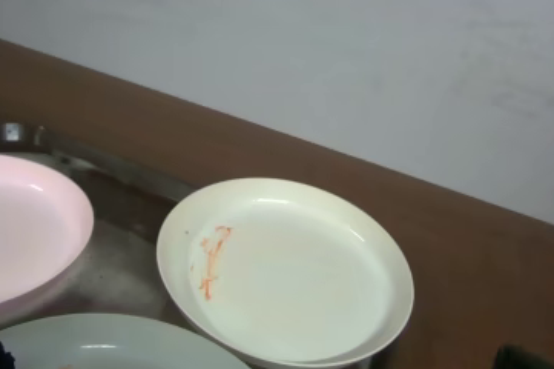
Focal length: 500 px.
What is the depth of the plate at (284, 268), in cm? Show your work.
Real size ≈ 18.5 cm
Opposite edges: (177, 206), (391, 339)
Apparent size = √((391 - 177)² + (339 - 206)²) = 252 px
Depth = focal length × real size / apparent size = 500 × 18.5 / 252 = 36.7 cm
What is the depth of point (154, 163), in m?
0.51
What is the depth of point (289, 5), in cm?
58.5
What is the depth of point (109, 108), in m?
0.60
